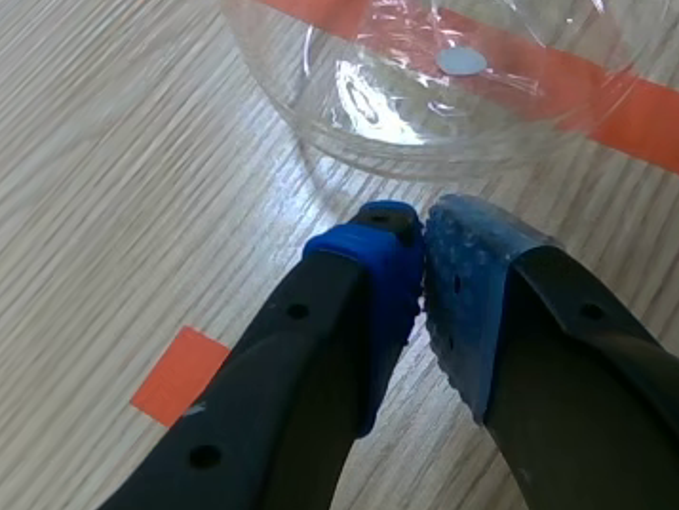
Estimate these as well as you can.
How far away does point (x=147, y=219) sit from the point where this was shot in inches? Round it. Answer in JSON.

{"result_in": 7}

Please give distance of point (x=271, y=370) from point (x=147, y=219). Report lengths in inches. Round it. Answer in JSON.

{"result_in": 4}

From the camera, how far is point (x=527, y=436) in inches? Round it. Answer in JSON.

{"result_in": 4}

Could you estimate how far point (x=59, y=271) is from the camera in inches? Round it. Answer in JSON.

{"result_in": 7}

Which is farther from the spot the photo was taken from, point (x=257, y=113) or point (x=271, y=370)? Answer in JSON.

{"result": "point (x=257, y=113)"}

